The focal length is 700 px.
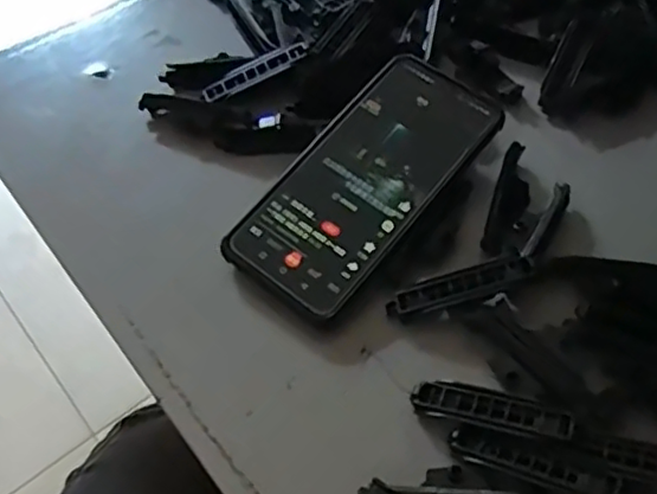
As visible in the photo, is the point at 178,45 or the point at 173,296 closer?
the point at 173,296

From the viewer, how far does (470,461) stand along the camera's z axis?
0.315 metres

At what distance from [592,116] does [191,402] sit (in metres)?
0.304

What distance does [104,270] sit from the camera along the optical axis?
0.394 meters

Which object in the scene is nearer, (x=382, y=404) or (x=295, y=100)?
(x=382, y=404)

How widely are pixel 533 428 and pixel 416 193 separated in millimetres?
142

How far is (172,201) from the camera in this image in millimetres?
425

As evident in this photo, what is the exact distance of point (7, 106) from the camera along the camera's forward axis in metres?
0.484

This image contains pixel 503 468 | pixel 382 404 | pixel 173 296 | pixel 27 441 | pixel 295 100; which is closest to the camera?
pixel 503 468

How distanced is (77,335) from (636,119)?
0.946 m

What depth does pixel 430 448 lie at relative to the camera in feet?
1.063

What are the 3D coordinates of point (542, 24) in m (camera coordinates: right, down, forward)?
(0.156, -0.162, 0.497)

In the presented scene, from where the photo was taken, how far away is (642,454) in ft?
0.987

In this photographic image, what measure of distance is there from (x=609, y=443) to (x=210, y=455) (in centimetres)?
18.4

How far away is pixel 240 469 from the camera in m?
0.331

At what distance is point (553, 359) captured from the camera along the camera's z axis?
0.338m

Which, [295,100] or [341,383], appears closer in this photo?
[341,383]

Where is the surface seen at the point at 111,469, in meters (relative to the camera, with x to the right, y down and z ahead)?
(-0.140, 0.144, 0.461)

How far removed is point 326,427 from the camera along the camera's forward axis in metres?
0.339

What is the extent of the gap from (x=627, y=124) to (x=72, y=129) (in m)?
0.365

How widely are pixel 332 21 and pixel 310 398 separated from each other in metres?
0.272

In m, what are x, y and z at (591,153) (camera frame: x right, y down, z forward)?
(0.166, -0.059, 0.431)

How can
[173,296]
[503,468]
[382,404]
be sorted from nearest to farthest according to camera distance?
1. [503,468]
2. [382,404]
3. [173,296]
